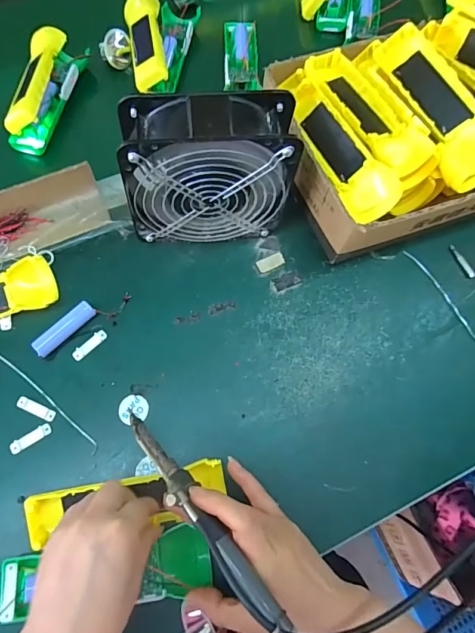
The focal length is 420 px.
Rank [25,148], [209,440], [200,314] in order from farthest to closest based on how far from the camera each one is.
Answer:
[25,148]
[200,314]
[209,440]

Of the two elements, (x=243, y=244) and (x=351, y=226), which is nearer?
(x=351, y=226)

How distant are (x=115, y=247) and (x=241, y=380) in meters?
0.200

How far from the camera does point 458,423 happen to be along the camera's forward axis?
1.381ft

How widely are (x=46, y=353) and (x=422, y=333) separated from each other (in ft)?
1.242

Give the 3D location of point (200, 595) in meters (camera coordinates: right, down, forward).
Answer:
(-0.028, 0.210, 0.316)

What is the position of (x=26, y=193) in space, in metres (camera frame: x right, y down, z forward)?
(-0.220, -0.129, 0.416)

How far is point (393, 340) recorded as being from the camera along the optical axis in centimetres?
43.8

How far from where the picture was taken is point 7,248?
0.425 meters

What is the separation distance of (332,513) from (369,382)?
12.6 cm

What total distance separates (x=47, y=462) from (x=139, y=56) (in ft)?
1.662

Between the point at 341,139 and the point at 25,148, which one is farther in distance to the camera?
the point at 25,148

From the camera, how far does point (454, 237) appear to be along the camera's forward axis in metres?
0.484

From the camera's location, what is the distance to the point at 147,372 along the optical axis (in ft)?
1.320

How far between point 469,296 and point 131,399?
36.8 cm

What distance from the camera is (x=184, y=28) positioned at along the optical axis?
21.55 inches

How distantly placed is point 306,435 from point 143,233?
0.259 metres

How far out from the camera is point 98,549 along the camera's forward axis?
254 mm

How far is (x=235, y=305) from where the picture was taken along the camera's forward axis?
434 mm

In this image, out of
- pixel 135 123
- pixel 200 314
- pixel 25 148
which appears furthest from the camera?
pixel 25 148

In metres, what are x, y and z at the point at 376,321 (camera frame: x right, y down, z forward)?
(0.143, 0.004, 0.444)

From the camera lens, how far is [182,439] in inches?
15.15

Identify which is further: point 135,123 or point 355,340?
point 355,340
